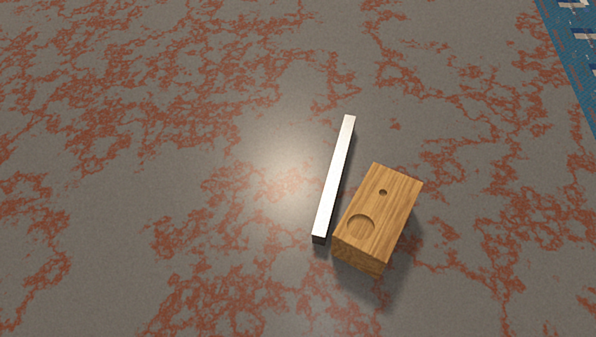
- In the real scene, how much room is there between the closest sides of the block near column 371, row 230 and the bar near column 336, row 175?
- 0.8 cm
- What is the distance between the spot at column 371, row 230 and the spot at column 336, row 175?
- 6.7 cm
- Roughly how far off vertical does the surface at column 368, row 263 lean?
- 0°
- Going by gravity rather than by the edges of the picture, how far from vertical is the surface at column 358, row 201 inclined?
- 90°
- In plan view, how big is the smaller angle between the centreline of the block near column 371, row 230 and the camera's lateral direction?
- 59°
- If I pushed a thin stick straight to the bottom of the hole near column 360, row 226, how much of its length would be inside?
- 0.4 cm
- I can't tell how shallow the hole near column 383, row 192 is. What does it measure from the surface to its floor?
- 0.4 cm
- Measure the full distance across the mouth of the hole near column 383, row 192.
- 0.6 cm
